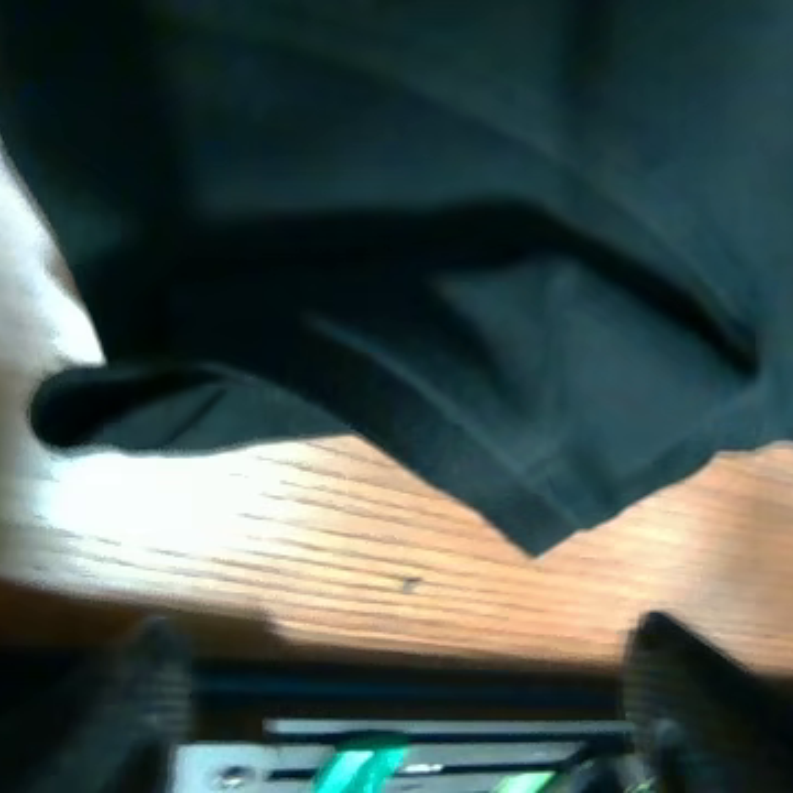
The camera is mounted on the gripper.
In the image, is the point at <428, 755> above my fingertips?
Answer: no
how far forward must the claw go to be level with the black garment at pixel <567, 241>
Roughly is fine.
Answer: about 8 centimetres
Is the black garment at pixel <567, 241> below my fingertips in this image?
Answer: no
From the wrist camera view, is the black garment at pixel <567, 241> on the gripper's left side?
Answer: no
